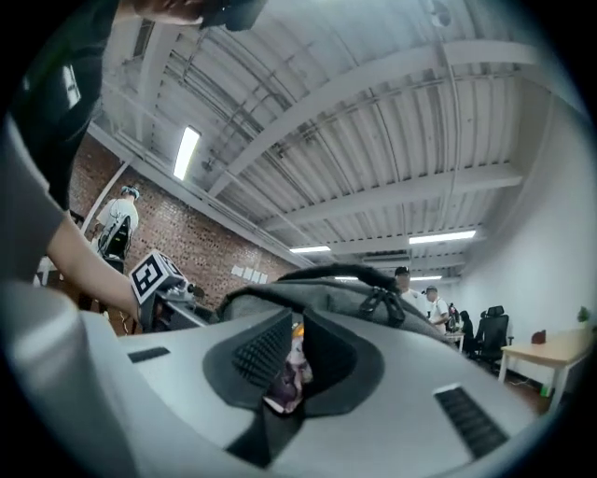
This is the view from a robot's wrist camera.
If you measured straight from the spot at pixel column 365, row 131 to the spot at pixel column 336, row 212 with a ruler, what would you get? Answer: Best guess: 4.4 feet.
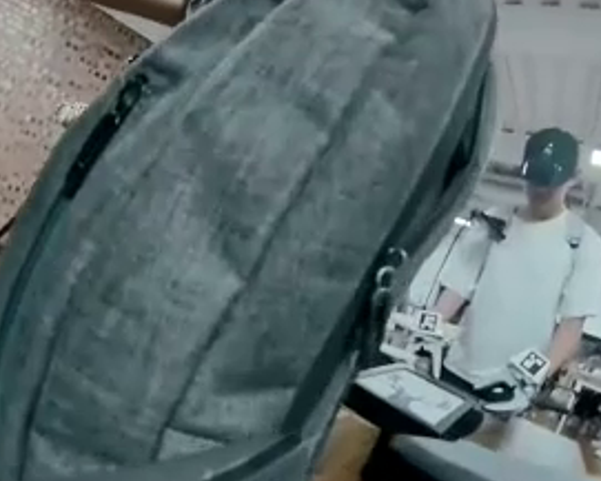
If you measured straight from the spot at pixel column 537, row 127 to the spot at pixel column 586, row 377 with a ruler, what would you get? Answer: Best guess: 8.8 feet.
